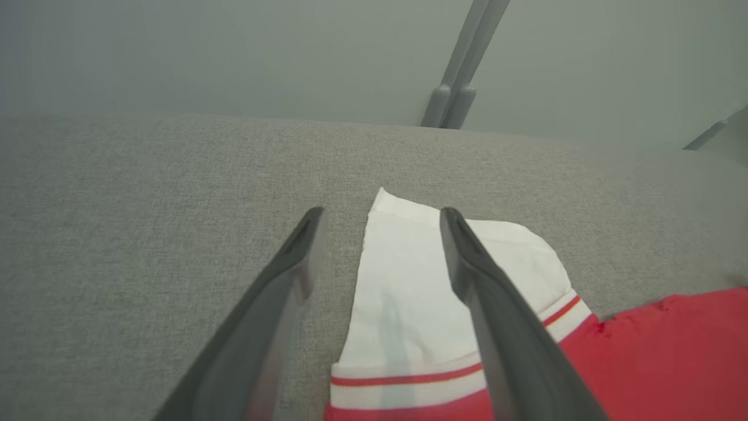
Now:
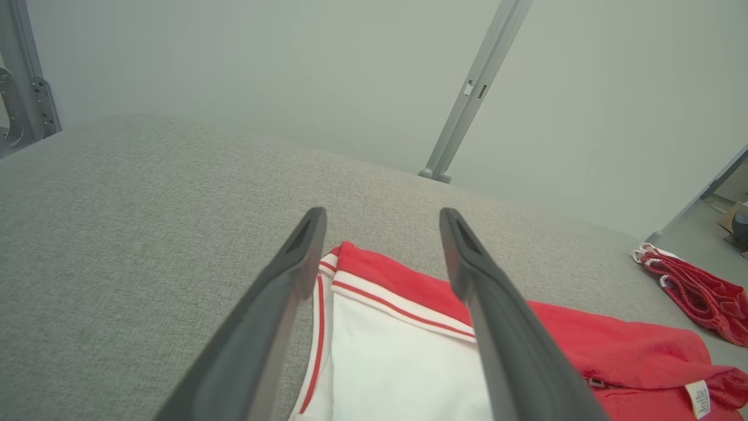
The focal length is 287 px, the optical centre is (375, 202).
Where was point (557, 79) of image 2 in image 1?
out of view
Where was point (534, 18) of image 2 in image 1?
out of view
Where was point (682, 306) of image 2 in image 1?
out of view
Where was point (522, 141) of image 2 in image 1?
[580, 21]
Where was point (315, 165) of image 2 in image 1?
[258, 186]
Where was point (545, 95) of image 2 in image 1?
out of view
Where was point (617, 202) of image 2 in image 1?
[687, 88]
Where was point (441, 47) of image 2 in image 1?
out of view
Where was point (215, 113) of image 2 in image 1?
[115, 60]
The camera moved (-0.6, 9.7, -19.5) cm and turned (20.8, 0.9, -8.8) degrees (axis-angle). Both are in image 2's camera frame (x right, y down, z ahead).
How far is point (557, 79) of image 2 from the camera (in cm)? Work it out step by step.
Match in image 1: out of view, so can't triangulate
Depth by eye ≈ 68.6 cm
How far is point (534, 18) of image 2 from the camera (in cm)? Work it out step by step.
Match in image 1: out of view, so can't triangulate
Depth by eye ≈ 60.5 cm
